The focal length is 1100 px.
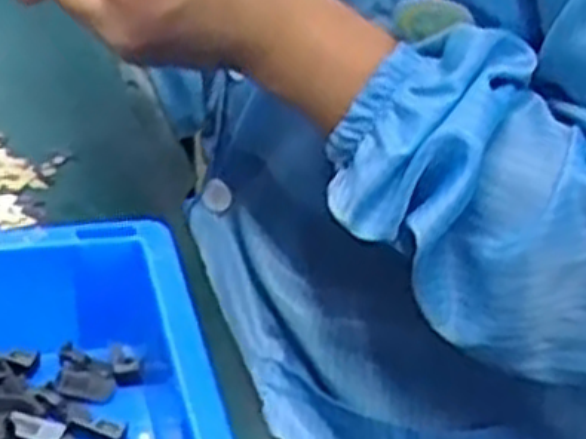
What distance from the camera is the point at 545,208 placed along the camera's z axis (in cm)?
44.4

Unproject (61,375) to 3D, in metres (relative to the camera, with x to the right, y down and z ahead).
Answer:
(-0.089, 0.061, 0.418)

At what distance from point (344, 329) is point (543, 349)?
0.156 meters

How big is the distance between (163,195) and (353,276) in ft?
0.388

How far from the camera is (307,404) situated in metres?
0.626

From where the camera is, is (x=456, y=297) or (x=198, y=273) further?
(x=198, y=273)

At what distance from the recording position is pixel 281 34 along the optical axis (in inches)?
18.74

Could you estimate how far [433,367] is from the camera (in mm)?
590

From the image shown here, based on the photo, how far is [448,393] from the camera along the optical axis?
1.909 ft

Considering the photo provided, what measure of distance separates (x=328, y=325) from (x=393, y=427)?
0.065m

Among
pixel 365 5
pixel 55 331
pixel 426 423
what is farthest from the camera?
pixel 426 423

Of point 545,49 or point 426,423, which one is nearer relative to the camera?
point 545,49

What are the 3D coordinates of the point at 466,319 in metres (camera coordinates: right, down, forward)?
(0.074, 0.043, 0.475)

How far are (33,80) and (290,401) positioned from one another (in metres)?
0.298

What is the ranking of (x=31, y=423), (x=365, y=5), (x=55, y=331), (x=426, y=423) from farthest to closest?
(x=426, y=423) → (x=365, y=5) → (x=55, y=331) → (x=31, y=423)

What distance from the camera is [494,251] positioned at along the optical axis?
0.460m

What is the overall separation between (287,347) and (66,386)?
231mm

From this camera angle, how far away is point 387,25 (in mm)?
490

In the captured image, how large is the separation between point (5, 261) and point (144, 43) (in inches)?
4.29

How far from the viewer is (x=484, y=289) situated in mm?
468

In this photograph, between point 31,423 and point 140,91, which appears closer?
point 31,423

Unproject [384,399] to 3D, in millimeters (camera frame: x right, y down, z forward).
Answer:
(50, 98, 597)

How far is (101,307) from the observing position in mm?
432
